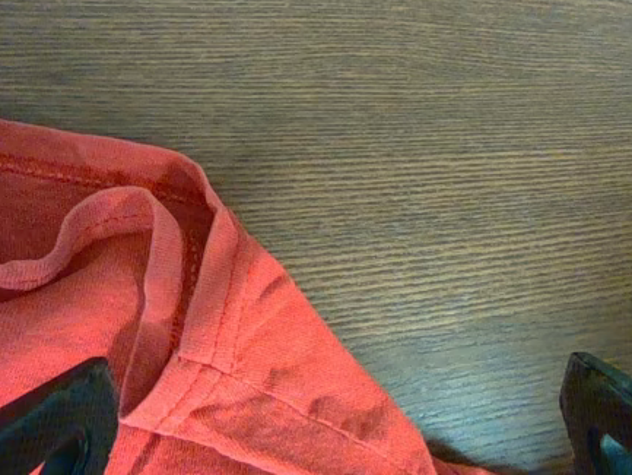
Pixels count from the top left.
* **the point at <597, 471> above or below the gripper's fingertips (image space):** below
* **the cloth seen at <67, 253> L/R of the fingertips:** left
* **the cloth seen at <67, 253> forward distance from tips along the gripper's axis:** 4 cm
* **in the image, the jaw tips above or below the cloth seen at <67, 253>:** below
